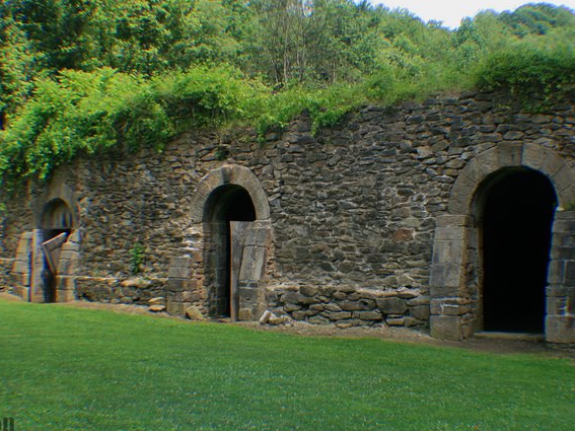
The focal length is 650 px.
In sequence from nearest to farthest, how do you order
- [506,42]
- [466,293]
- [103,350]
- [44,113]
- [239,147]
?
[103,350]
[466,293]
[239,147]
[44,113]
[506,42]

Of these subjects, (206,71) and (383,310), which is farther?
(206,71)

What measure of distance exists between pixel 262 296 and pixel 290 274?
2.35ft

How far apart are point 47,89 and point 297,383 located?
46.1 feet

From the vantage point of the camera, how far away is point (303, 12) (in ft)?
107

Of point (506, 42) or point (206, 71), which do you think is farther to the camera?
point (506, 42)

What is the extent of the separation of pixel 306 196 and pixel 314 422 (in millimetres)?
7304

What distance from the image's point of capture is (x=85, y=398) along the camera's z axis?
628 centimetres

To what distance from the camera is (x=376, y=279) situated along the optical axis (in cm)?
1160

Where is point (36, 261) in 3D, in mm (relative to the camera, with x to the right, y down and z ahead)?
(-6438, 1167, 17132)

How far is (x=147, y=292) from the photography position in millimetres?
15011

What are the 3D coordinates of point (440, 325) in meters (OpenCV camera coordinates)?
(2.53, 1.80, 10.52)

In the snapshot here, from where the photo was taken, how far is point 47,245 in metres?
17.0

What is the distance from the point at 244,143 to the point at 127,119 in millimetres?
3653

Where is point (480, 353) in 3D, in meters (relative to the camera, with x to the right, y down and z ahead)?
(2.79, 2.00, 9.21)

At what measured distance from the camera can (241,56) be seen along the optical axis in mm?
31577

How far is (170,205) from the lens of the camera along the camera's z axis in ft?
48.9

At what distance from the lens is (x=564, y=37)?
3344cm

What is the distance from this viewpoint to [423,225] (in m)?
11.1

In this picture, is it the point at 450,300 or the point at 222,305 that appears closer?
the point at 450,300

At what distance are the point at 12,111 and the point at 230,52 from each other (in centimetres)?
977

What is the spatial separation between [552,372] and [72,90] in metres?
14.9

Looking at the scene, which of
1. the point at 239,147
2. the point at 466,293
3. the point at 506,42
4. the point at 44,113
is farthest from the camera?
the point at 506,42
